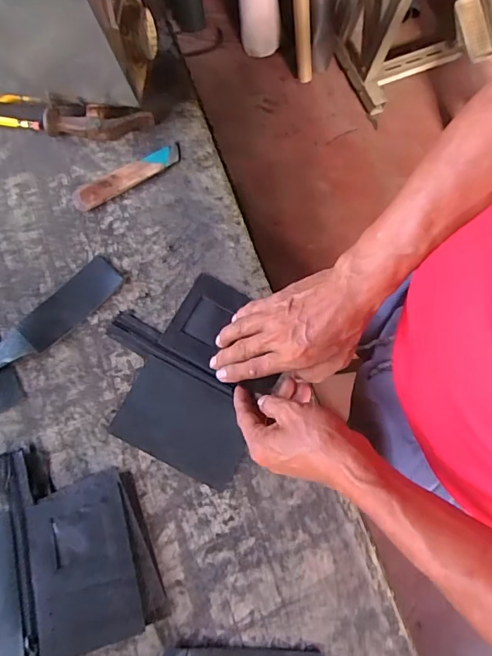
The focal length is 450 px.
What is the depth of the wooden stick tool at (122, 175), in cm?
51.1
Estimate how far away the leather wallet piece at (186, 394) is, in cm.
47.7
